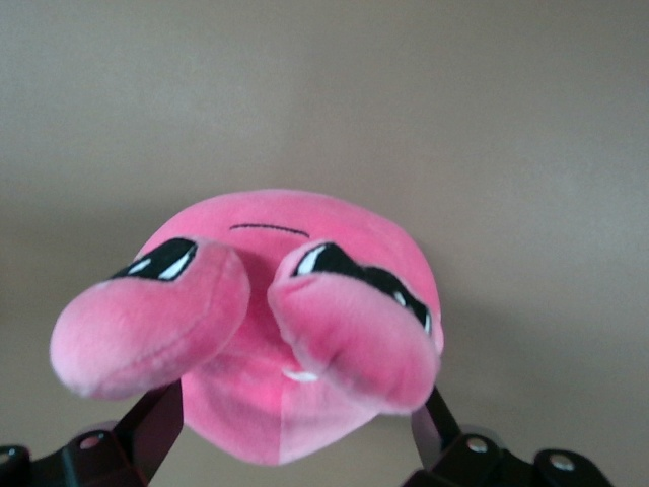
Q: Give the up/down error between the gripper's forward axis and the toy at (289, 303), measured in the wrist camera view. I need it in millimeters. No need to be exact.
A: up by 51mm
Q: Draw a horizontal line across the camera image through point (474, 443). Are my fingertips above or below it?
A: above
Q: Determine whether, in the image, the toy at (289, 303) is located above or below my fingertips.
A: above
